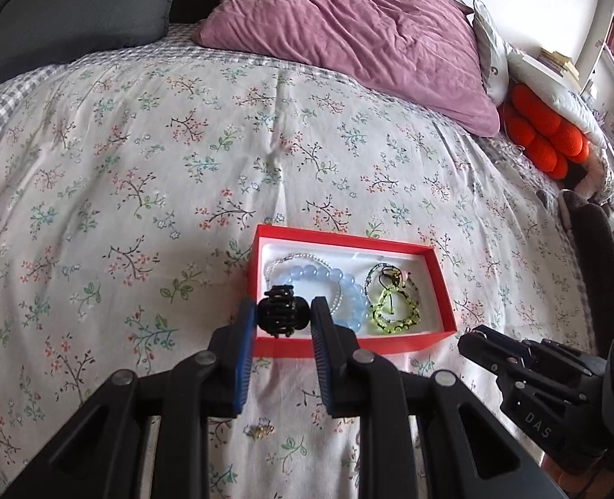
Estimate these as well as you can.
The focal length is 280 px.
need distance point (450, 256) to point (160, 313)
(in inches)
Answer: 13.6 in.
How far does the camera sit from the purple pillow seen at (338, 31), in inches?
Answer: 18.1 in.
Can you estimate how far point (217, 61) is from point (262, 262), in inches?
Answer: 15.8 in.
